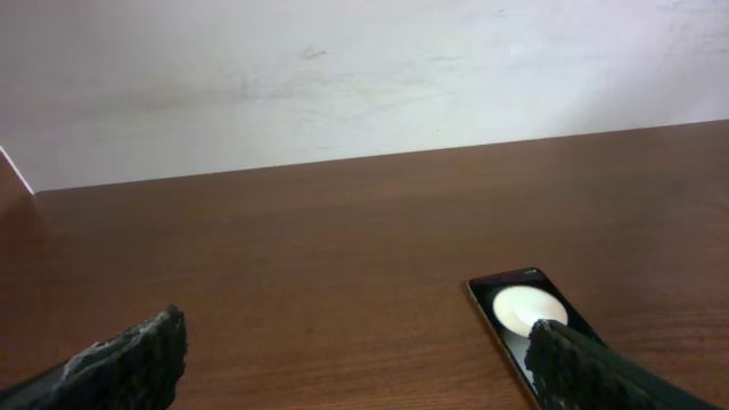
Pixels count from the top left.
Q: Find the depth of the spot at (442, 253). Give it in cm. Answer in a sentence.
A: In this image, the depth of the spot at (442, 253) is roughly 38.9 centimetres.
Q: Of the two, the spot at (670, 263) and the white wall near (341, 79), which one is farther back? Answer in a sentence.
A: Of the spot at (670, 263) and the white wall near (341, 79), the one sitting further away is the white wall near (341, 79).
Q: How much is the distance from the spot at (681, 275) to the white wall near (341, 79) (cm)? Answer in a sentence.
A: As the crow flies, the spot at (681, 275) to the white wall near (341, 79) is 47.8 centimetres.
Q: Which of the spot at (344, 230) or the spot at (419, 59) is the shorter distance from the camera? Answer in a sentence.
A: Out of the spot at (344, 230) and the spot at (419, 59), closest to the camera is the spot at (344, 230).
Q: In three-dimensional space, how far apart are the spot at (442, 253) and the spot at (344, 230) (cm)? Answer in a sentence.
A: The distance of the spot at (442, 253) from the spot at (344, 230) is about 12.3 centimetres.
